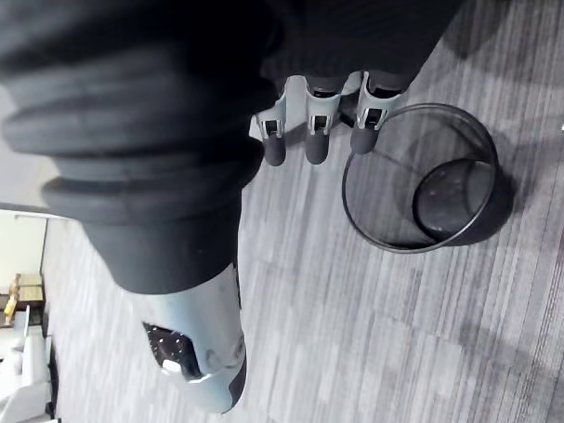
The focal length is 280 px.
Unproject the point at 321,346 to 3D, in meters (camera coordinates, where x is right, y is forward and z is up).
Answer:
(0.113, 0.782, -0.380)

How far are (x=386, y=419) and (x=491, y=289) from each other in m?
0.374

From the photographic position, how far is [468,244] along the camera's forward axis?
1.872 feet

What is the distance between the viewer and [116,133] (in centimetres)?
4.3

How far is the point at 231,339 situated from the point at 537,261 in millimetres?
627

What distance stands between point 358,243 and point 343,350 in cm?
28.5

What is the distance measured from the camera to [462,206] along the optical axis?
576 millimetres

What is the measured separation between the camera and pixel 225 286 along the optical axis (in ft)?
0.208

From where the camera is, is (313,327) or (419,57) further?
(313,327)

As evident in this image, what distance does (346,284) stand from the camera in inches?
29.71

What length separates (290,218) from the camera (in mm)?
952

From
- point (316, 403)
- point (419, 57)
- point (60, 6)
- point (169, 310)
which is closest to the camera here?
point (60, 6)

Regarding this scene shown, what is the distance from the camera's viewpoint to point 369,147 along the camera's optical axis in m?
0.179

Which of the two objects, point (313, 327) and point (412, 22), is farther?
point (313, 327)

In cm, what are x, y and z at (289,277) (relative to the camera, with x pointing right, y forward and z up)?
(2.5, 91.2, -21.6)

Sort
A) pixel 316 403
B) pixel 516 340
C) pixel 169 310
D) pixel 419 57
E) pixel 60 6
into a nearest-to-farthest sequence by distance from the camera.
pixel 60 6 → pixel 169 310 → pixel 419 57 → pixel 516 340 → pixel 316 403

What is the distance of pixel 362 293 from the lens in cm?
71.6

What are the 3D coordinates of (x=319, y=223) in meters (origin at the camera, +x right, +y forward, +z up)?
(0.114, 0.855, -0.036)

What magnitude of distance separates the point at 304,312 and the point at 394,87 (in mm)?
817

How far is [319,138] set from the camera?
0.527 ft

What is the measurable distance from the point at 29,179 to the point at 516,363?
1.819 m

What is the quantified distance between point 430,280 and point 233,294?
649mm
